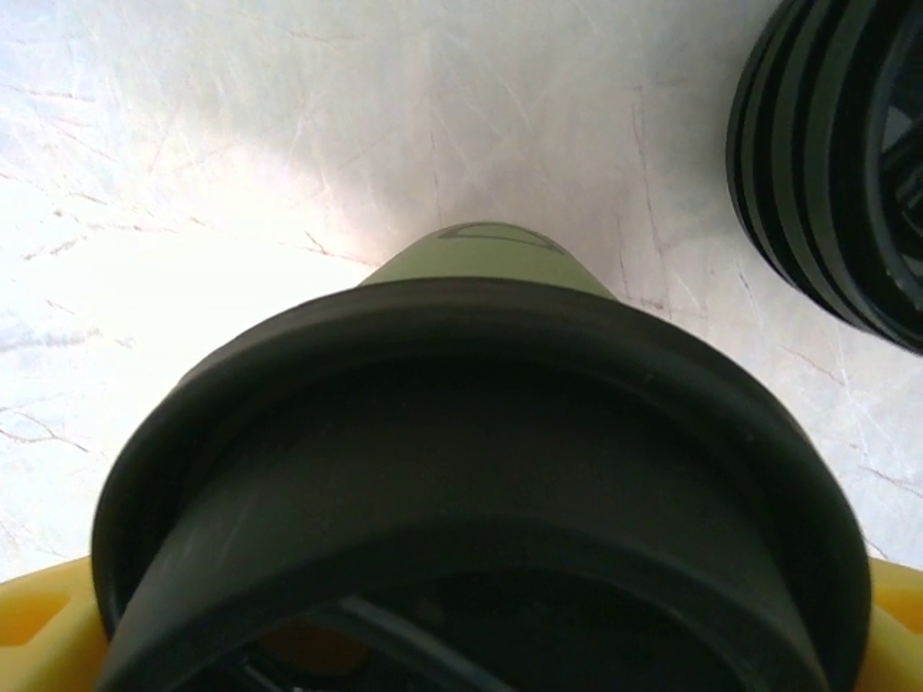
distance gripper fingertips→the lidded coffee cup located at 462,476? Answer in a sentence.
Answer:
The gap between the jaw tips and the lidded coffee cup located at 462,476 is about 5.7 cm.
